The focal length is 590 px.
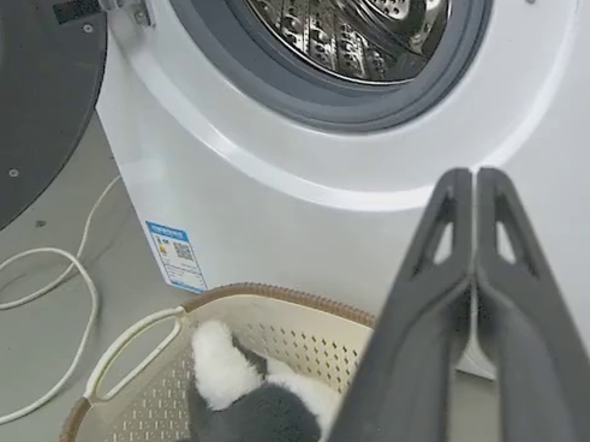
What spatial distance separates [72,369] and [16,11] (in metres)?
0.463

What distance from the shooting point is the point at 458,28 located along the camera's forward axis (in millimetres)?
436

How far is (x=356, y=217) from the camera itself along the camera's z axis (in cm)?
60.5

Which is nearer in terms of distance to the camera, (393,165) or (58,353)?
(393,165)

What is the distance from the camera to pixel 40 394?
83.1cm

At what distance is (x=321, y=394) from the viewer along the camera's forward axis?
1.912 ft

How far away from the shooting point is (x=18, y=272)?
3.463ft

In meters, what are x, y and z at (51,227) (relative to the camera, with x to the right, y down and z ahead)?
(-0.403, 0.005, 1.153)

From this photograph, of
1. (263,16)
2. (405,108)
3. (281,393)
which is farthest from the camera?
(263,16)

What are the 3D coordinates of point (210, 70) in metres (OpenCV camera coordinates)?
(-0.084, -0.155, 0.630)

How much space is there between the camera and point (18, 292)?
1.013 metres

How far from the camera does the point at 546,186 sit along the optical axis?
453 millimetres

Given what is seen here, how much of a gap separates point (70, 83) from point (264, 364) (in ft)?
1.081

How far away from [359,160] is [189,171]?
22.1 cm

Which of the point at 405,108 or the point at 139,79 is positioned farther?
the point at 139,79

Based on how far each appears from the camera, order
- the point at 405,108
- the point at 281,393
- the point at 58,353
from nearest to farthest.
the point at 405,108 → the point at 281,393 → the point at 58,353

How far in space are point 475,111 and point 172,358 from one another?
1.303 ft

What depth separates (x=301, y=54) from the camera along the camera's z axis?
2.163 ft

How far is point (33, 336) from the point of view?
3.030 ft

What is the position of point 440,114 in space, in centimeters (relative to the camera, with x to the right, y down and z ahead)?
(12.3, -9.2, 49.7)

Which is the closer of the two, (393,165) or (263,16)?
(393,165)

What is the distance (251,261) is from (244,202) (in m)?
0.089

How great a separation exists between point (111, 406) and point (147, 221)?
26.8 centimetres
